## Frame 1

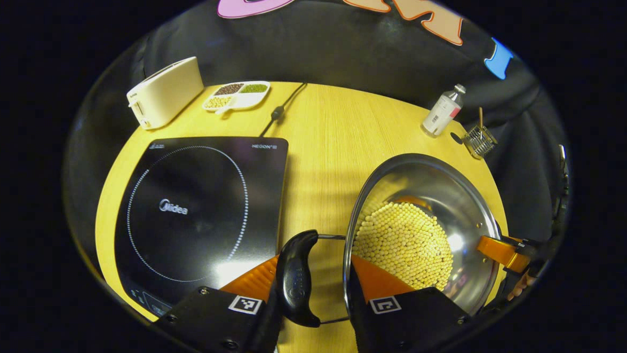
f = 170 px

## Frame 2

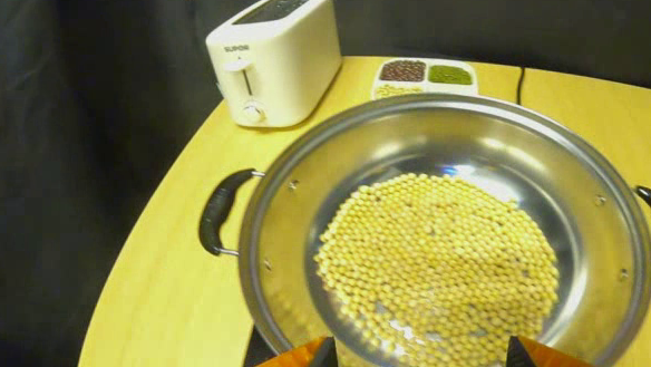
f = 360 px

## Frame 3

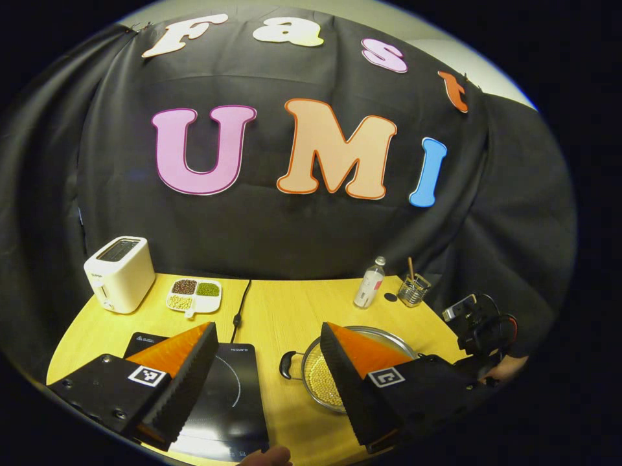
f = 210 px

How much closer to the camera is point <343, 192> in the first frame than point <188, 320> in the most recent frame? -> 14.7 centimetres
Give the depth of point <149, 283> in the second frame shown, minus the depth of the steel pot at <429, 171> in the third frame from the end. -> 17.4 centimetres
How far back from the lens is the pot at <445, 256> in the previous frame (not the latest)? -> ~26.3 centimetres
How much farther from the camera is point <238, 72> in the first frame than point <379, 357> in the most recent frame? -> 28.0 centimetres
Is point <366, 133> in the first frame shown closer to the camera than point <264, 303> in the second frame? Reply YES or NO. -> NO
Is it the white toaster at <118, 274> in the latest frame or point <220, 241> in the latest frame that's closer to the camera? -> The white toaster at <118, 274> in the latest frame
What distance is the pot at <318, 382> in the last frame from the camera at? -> ~27.3 centimetres
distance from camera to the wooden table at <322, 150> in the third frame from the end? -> ~27.6 centimetres
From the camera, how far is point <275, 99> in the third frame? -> ~41.9 centimetres
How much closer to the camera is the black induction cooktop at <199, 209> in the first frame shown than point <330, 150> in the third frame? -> 35.6 centimetres
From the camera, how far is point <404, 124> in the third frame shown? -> ~52.6 centimetres
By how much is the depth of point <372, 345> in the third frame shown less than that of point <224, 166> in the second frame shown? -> 34.7 centimetres
